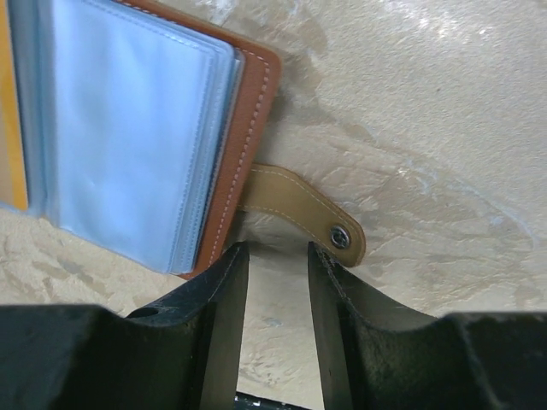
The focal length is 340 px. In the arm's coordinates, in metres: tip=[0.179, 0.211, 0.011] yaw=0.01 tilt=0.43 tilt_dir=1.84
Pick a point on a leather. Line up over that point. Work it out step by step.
Leather: at (274, 191)
Where the gripper would land: (277, 246)
Offset right in the picture ≈ -0.001 m
Offset up in the picture ≈ 0.029 m
Picture right, in the arm's axes = (cos(yaw), sin(yaw)) = (cos(0.01), sin(0.01)) = (1.000, 0.010)
Picture up, in the arm's axes = (-sin(yaw), cos(yaw)) = (-0.010, 1.000)
Move = offset right · picture right + offset up · picture up = -0.001 · (1.000, 0.010) + 0.029 · (-0.010, 1.000) = (-0.001, 0.029) m
New position = tip + move = (0.179, 0.211) + (-0.001, 0.029) = (0.178, 0.240) m
Length of the move = √((-0.001)² + 0.029²) = 0.029 m
Lined up before moving (within 0.02 m)? 0.029 ≥ 0.02, so no
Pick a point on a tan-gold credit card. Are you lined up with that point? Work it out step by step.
Tan-gold credit card: at (14, 196)
Where the gripper would land: (277, 246)
Offset right in the picture ≈ -0.108 m
Offset up in the picture ≈ 0.026 m
Picture right, in the arm's axes = (cos(yaw), sin(yaw)) = (cos(0.01), sin(0.01)) = (1.000, 0.010)
Picture up, in the arm's axes = (-sin(yaw), cos(yaw)) = (-0.010, 1.000)
Move = offset right · picture right + offset up · picture up = -0.108 · (1.000, 0.010) + 0.026 · (-0.010, 1.000) = (-0.108, 0.025) m
New position = tip + move = (0.179, 0.211) + (-0.108, 0.025) = (0.071, 0.236) m
Length of the move = √((-0.108)² + 0.025²) = 0.111 m
Lined up (within 0.02 m)? 0.111 ≥ 0.02, so no
